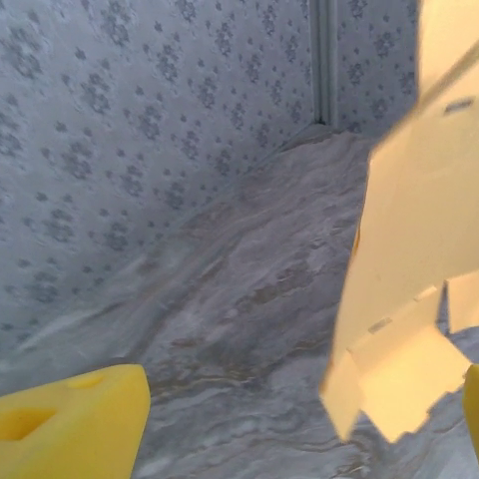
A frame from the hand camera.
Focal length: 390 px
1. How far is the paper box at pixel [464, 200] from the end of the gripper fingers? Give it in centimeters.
16.3
